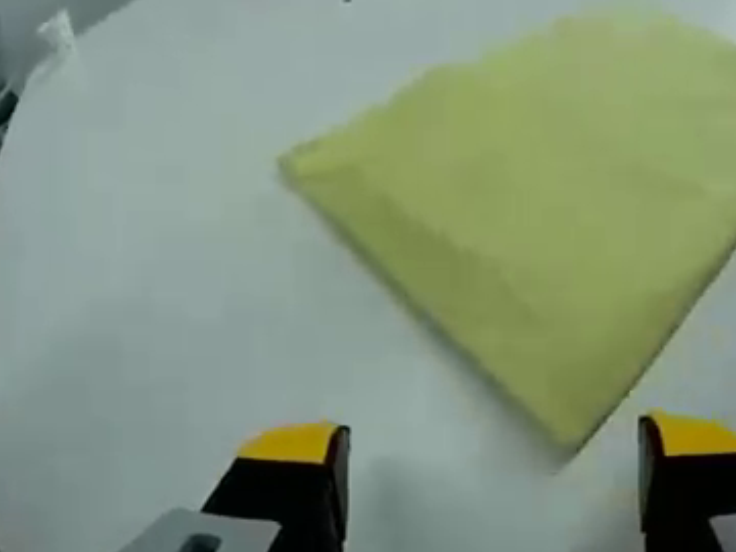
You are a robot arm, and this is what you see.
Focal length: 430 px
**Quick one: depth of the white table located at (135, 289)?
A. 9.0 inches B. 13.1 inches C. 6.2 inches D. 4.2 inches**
A. 9.0 inches

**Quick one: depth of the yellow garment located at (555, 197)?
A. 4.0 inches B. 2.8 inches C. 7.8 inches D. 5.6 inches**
C. 7.8 inches

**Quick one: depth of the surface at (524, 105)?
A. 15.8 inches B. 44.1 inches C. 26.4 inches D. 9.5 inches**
D. 9.5 inches

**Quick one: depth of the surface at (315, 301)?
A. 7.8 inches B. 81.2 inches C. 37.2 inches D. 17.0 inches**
A. 7.8 inches

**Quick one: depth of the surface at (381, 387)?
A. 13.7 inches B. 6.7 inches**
B. 6.7 inches

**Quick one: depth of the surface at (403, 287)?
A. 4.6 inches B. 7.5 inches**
B. 7.5 inches

